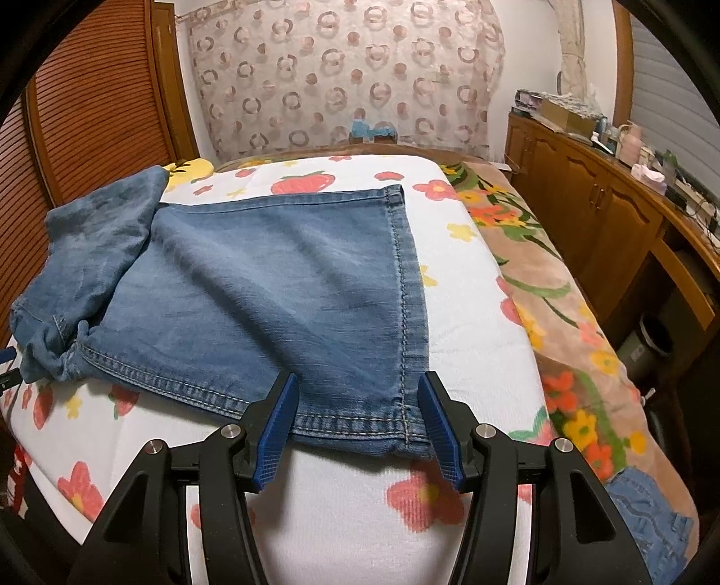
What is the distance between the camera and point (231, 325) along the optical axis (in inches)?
5.86

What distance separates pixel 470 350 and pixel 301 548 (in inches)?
4.73

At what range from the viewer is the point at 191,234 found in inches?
8.07

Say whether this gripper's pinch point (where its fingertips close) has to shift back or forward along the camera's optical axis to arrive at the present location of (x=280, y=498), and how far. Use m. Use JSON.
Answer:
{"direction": "back", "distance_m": 0.034}

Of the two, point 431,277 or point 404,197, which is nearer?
point 431,277

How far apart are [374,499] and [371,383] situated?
0.050 m

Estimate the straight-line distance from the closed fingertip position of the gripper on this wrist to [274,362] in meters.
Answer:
0.042

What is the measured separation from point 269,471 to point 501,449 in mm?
65

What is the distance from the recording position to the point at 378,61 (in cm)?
140.8

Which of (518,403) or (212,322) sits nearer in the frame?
(518,403)

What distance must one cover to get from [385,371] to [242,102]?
7.592 feet

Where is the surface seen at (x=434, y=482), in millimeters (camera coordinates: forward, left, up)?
(98, -31, -68)

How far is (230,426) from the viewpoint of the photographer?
76 millimetres

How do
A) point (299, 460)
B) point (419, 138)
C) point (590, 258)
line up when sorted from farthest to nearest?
point (419, 138), point (590, 258), point (299, 460)

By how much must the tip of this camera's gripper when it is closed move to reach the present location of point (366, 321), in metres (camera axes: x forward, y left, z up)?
(0.021, -0.004, 0.030)

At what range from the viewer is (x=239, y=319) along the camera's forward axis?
0.148 m

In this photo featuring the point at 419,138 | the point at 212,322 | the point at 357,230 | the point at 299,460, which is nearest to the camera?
the point at 299,460

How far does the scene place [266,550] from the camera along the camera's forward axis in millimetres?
79

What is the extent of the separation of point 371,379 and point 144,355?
129 millimetres

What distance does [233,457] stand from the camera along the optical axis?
2.64 inches

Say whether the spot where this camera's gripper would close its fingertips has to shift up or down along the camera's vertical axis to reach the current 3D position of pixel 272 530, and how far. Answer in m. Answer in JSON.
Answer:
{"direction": "down", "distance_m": 0.049}

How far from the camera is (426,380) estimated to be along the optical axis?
0.343ft

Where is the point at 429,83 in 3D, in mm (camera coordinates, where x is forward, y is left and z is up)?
(1476, -487, 1518)

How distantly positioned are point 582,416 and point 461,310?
0.435 metres

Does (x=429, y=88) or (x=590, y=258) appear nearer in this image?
(x=590, y=258)

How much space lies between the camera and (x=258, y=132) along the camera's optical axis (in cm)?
181.3

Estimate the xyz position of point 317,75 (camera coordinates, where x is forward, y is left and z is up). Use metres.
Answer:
(1.493, 0.267, 1.596)
